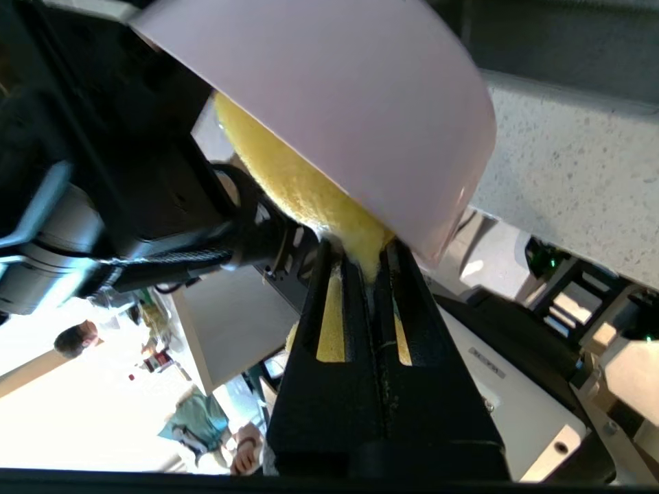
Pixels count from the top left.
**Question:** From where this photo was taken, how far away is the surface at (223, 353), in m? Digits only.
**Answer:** 1.96

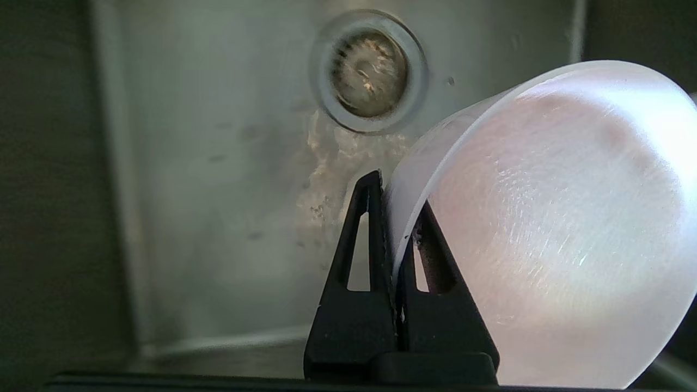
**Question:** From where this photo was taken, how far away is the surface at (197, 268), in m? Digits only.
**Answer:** 0.34

